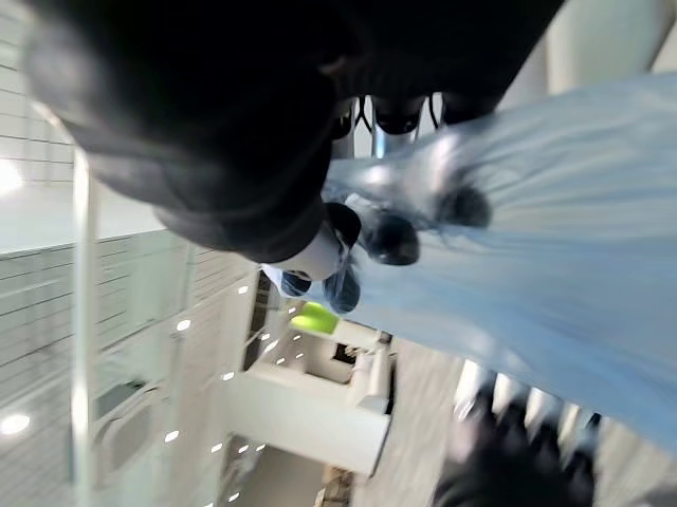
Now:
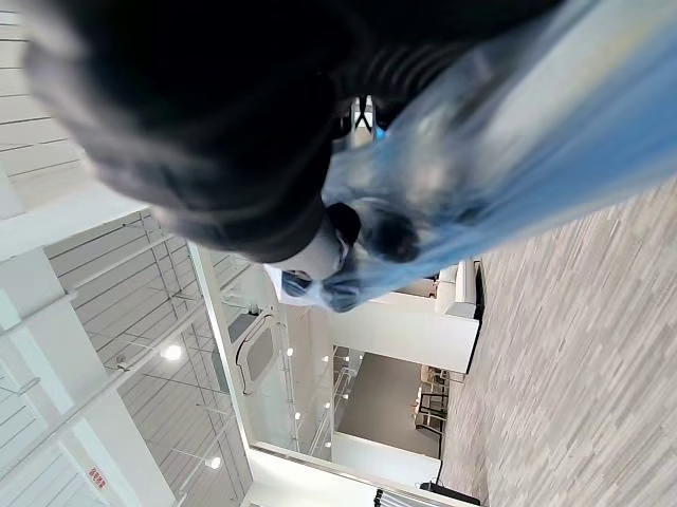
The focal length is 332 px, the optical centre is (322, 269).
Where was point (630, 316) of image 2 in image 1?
hidden
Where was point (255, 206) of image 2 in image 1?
on the gripper
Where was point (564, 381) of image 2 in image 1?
hidden
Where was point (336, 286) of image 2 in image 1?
on the gripper
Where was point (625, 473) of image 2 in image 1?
out of view
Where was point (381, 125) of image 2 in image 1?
on the gripper
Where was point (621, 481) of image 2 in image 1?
out of view
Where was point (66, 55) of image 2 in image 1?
on the gripper
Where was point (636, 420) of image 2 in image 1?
out of view
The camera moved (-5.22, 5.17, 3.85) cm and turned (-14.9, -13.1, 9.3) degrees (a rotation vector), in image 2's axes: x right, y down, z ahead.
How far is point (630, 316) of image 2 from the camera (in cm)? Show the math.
Match in image 1: hidden, so can't triangulate
Estimated depth: about 137.8 cm
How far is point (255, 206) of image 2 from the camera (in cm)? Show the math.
Match in image 1: it moves with the camera, so can't triangulate
Estimated depth: about 6.4 cm
